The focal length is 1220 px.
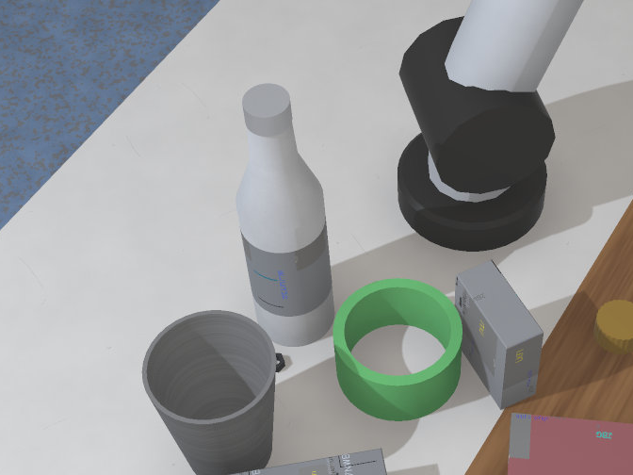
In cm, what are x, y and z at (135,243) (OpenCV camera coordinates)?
(-14.7, 0.5, 99.6)

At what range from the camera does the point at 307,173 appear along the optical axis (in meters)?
0.813

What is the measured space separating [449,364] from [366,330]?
9.3cm

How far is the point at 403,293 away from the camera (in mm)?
897

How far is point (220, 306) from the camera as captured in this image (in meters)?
0.951

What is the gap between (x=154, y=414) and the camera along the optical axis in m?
0.895

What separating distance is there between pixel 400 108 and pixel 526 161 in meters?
0.193

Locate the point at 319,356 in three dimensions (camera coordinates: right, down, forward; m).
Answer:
(0.002, 0.089, 0.916)

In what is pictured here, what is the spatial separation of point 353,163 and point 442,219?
4.74 inches

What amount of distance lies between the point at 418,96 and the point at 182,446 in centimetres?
30.8

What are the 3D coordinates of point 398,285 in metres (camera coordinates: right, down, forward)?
(0.060, 0.035, 0.893)

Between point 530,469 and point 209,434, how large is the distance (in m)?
0.224

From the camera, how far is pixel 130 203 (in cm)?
102.4

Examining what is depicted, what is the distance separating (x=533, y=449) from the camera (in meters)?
0.842

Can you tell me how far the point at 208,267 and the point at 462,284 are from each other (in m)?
0.226

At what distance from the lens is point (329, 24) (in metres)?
1.147

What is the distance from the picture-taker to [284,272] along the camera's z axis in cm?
85.1

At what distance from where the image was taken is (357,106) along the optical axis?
107.7cm
